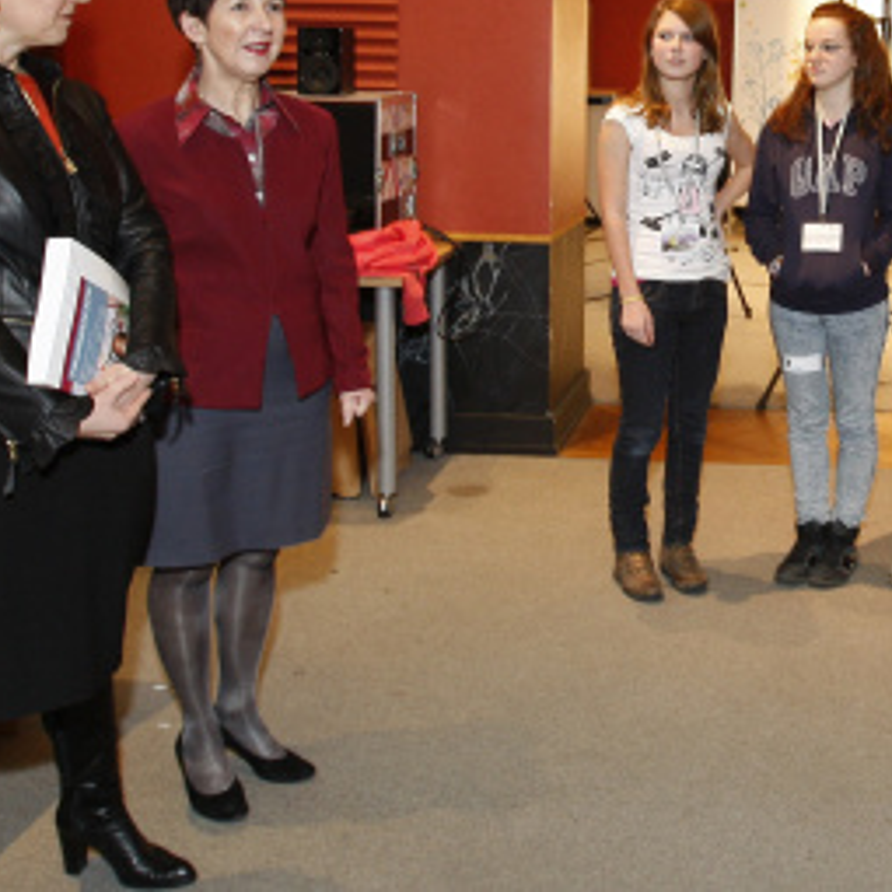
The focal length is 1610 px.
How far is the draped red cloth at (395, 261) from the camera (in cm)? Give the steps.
Edges: (407, 218), (407, 326)
Actual size ≈ 33.0 cm
Size in the image = 326 - 218 = 108 px
Depth = focal length * actual size / size in the image = 1610 * 33.0 / 108 = 491.9 cm
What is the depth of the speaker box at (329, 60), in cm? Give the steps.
Edges: (325, 24), (325, 95)
Actual size ≈ 22.8 cm
Size in the image = 95 - 24 = 71 px
Depth = focal length * actual size / size in the image = 1610 * 22.8 / 71 = 517.0 cm
